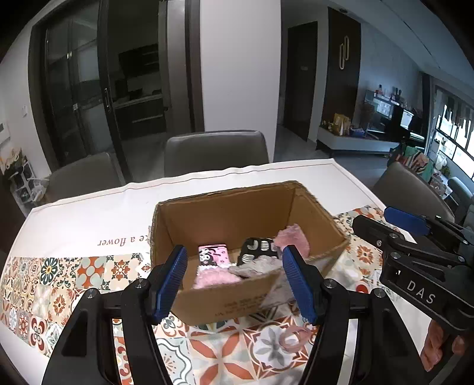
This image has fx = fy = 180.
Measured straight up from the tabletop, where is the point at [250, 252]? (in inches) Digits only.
3.1
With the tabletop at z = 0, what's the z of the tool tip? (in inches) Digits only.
8.0
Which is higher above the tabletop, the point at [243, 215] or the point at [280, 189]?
point at [280, 189]
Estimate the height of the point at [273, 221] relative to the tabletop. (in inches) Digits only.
2.7
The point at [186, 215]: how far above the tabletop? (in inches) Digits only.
4.7
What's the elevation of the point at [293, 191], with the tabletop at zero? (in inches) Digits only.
5.1
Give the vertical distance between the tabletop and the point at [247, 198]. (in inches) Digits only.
5.2
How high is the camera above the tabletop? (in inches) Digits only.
12.4
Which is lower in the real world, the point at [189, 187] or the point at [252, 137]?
point at [189, 187]
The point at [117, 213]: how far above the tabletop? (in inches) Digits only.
0.0
